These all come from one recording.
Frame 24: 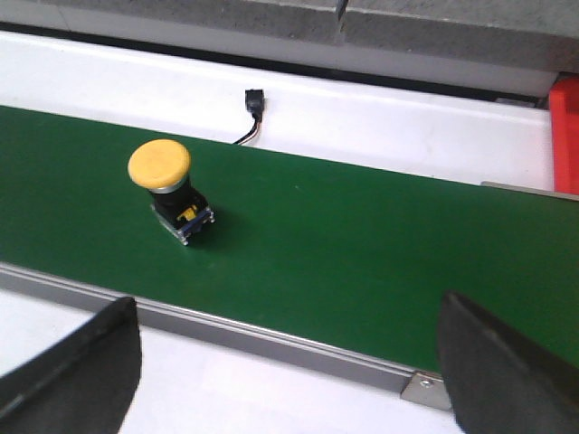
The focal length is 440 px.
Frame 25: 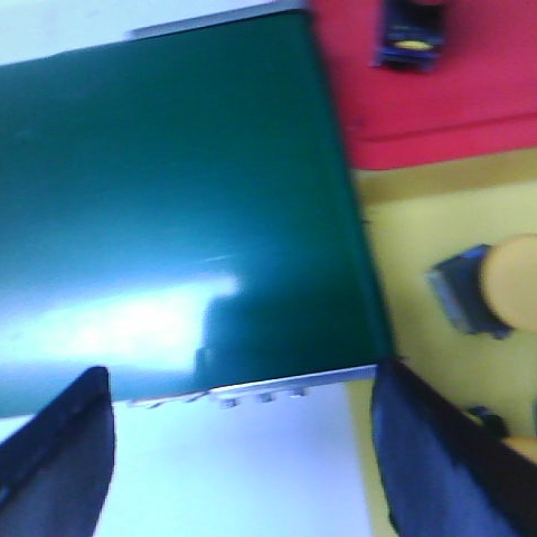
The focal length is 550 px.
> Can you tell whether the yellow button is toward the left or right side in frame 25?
right
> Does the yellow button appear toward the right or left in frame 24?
left
